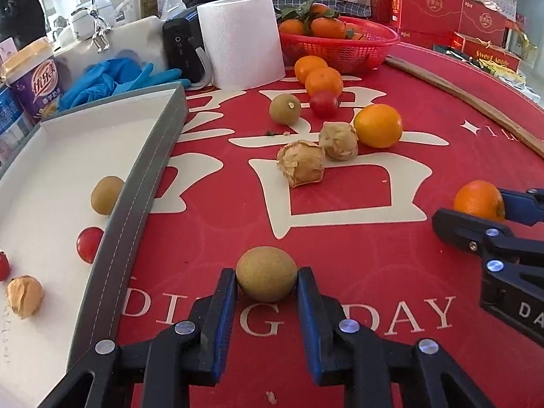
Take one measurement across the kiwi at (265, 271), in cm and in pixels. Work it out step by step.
Actual span ≈ 2.5 cm
Edge pixels: (259, 302), (272, 246)
Span in pixels = √((272 - 259)² + (302 - 246)²) = 57 px
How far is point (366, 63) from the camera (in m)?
0.26
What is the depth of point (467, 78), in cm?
28.9
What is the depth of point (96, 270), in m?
0.10
